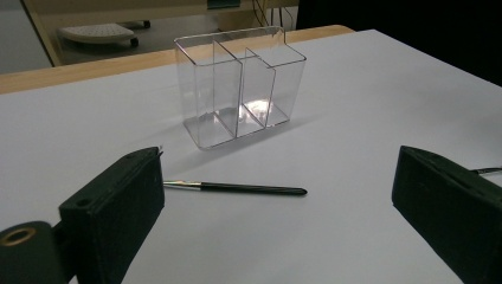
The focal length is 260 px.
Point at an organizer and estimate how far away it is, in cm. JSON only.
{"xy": [239, 65], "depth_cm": 23.2}
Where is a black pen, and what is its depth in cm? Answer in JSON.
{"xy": [204, 186], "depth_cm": 24.3}
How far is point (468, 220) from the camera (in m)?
0.063
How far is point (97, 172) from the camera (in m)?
0.247
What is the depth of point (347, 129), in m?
0.334
